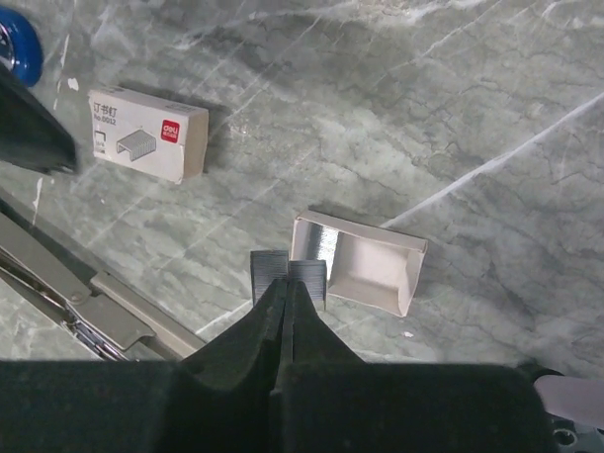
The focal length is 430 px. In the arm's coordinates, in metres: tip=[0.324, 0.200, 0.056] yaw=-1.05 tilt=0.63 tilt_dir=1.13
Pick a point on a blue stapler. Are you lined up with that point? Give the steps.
Blue stapler: pixel (1, 27)
Spot straight below the gripper: (326, 248)
Gap right in the picture: about -0.165 m
Gap up in the picture: about 0.091 m
Picture right, in the arm's axes = (cos(yaw), sin(yaw)) = (cos(-1.05), sin(-1.05)) = (0.498, -0.867)
Picture up, in the arm's axes = (-sin(yaw), cos(yaw)) = (0.867, 0.498)
Move = gap right * picture right + gap up * picture up = -0.165 * (0.498, -0.867) + 0.091 * (0.867, 0.498) = (-0.003, 0.188) m
New position = tip + move = (0.324, 0.200) + (-0.003, 0.188) = (0.321, 0.388) m
Length of the move = sqrt((-0.003)^2 + 0.188^2) = 0.188 m
Lined up (within 0.02 m)? 0.188 >= 0.02, so no
